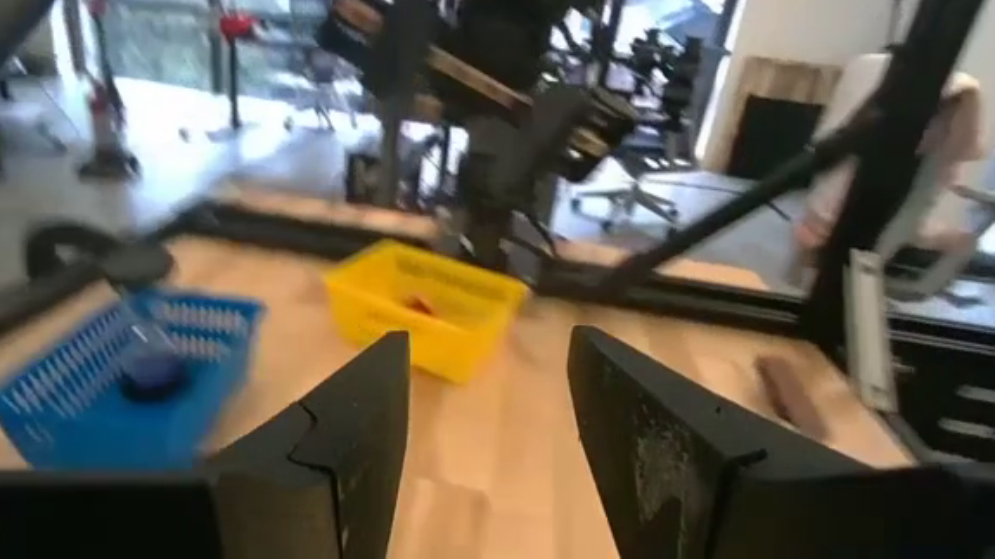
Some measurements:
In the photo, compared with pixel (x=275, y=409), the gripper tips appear higher.
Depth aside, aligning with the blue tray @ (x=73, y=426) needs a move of 213mm to the left and 137mm down.
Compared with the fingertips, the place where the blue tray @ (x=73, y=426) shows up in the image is lower.
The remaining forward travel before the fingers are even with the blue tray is 155mm.
